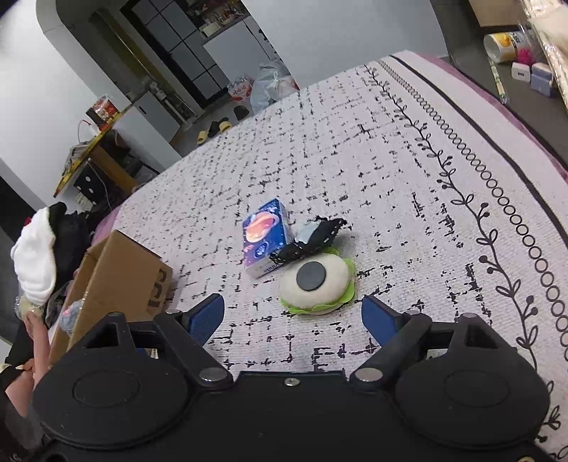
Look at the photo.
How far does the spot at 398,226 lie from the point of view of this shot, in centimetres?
21.9 cm

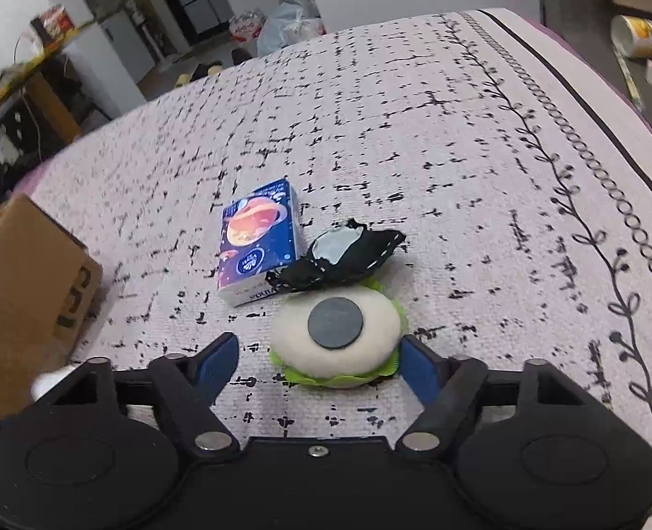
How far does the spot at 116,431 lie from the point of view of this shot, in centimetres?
5.2 cm

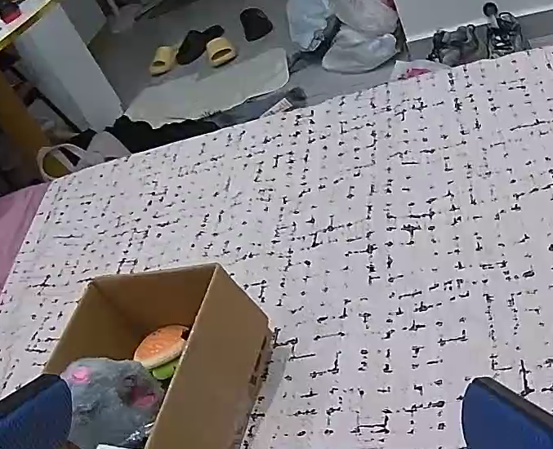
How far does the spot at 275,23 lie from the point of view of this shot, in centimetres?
241.4 cm

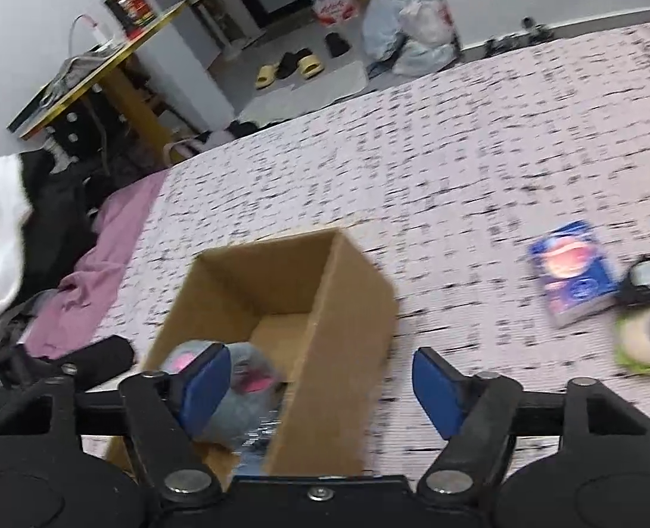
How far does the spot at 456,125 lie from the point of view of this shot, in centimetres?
50.6 cm

